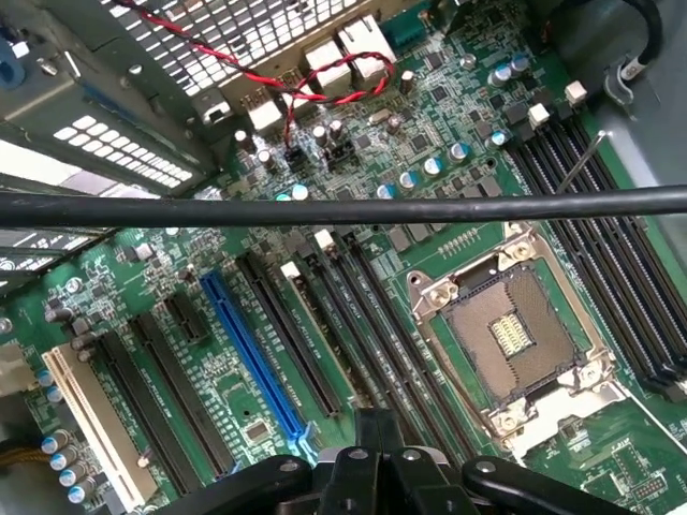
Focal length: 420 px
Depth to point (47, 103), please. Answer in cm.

10.6

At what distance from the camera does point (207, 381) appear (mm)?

214

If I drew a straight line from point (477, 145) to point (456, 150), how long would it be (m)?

0.016

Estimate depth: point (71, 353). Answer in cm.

20.2

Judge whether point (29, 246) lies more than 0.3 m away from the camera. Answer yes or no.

no

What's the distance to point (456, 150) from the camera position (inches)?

8.0

